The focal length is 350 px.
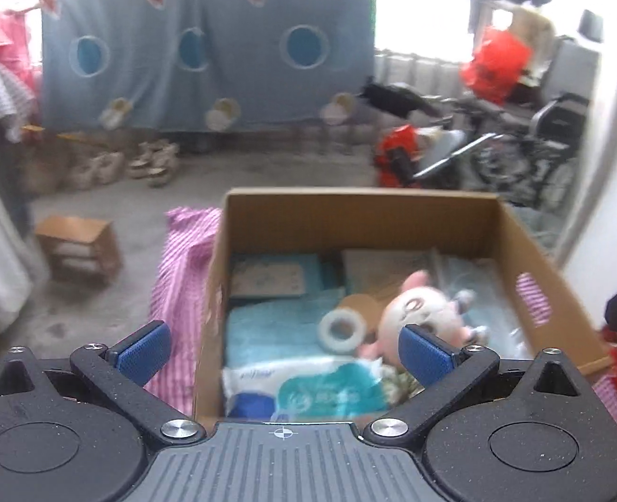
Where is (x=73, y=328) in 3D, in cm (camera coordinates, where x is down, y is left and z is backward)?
(23.8, 69.9, -87.7)

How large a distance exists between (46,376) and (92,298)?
1.106 metres

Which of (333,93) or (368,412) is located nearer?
(368,412)

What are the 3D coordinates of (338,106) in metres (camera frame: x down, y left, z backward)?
(-0.710, -0.153, -1.657)

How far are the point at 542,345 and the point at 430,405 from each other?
1.275ft

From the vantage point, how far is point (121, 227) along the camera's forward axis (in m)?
1.266

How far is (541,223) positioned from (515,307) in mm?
987

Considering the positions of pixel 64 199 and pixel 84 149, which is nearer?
pixel 64 199

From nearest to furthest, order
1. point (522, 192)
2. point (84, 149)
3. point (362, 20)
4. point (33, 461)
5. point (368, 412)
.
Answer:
point (33, 461), point (368, 412), point (522, 192), point (362, 20), point (84, 149)

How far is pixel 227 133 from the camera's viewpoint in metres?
1.682

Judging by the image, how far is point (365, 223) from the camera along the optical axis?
44.2 centimetres

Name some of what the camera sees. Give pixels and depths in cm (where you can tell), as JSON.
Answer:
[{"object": "blue hanging cloth", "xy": [208, 49], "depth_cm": 138.8}, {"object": "open cardboard box", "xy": [360, 215], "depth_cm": 43.3}, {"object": "pink checked cloth", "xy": [178, 272], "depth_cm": 41.9}, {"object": "pink plush toy", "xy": [419, 317]}, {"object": "wheelchair", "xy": [516, 158], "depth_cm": 109.2}, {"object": "white ring", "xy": [342, 332]}]

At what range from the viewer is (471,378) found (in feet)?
0.259

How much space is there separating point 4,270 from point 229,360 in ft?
3.078

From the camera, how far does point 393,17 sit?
4.635 ft

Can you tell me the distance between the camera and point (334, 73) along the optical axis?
1.546 m

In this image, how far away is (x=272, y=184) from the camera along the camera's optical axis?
1561 mm

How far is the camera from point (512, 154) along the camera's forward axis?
108.4 centimetres
